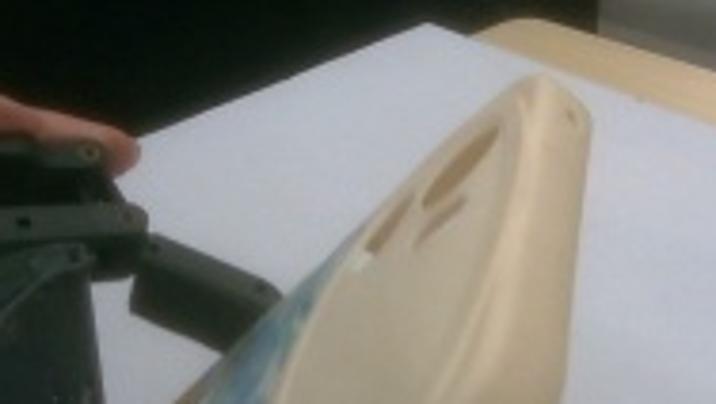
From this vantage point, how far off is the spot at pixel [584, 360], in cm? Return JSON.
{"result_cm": 30.9}

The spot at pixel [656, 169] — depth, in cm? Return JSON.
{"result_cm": 41.2}

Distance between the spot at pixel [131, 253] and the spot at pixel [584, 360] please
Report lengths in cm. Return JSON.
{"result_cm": 18.2}

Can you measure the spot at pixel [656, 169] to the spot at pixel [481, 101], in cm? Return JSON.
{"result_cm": 12.3}

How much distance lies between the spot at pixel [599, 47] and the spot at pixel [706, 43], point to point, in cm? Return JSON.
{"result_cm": 164.8}

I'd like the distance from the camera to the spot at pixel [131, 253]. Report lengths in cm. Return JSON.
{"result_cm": 20.4}

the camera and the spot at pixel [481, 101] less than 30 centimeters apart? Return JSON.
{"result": false}

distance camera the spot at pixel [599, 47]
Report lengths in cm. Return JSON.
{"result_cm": 58.8}

